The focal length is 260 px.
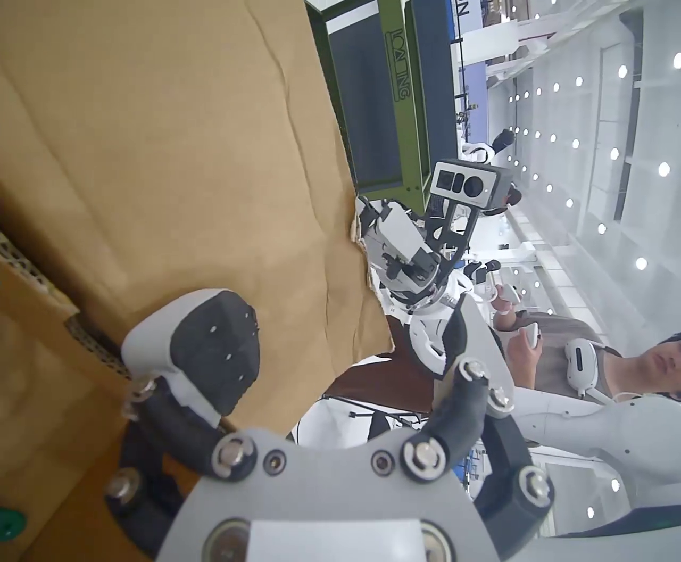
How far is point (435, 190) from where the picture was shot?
0.840ft

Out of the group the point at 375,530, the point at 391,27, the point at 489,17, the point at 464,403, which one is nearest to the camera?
the point at 375,530

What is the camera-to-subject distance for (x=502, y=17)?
13.002 ft

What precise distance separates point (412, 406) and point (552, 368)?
0.443 meters

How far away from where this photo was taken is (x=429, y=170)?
39.15 inches

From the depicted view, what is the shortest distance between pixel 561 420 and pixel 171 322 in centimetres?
56.7

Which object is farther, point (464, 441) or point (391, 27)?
point (391, 27)

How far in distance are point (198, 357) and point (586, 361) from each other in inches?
38.71

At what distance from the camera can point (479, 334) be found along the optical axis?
9.5 centimetres

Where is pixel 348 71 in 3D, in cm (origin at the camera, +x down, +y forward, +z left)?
(-90.9, 104.4, -7.7)

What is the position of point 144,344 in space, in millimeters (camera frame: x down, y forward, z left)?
(19, 78, 58)

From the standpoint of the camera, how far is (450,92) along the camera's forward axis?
949 millimetres

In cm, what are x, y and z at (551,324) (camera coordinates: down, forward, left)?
(13.0, 78.9, -72.0)

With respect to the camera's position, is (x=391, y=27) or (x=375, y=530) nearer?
(x=375, y=530)

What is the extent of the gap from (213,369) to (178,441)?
1.05 inches

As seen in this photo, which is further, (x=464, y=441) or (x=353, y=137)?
(x=353, y=137)

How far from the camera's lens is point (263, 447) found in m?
0.062

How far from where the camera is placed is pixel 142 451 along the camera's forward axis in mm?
70

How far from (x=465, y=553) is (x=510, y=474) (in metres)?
0.030

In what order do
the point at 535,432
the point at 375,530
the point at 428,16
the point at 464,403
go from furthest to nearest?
the point at 428,16 → the point at 535,432 → the point at 464,403 → the point at 375,530

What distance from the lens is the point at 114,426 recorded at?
0.540 ft

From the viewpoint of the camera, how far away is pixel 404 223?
0.202 metres

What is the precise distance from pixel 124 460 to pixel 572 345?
1015 millimetres
